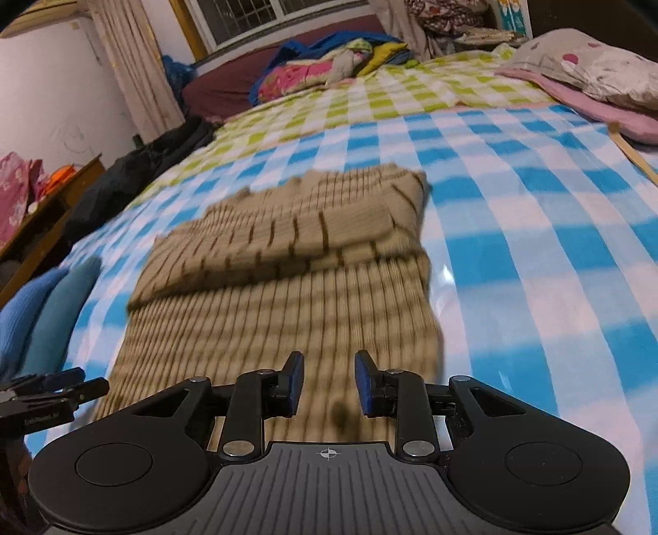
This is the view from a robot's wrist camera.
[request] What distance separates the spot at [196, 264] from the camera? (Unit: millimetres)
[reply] Estimated at 296 mm.
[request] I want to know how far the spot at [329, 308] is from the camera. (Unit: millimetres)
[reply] Its depth is about 250 mm.
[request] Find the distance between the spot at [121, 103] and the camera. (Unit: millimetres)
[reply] That's 1853 mm.
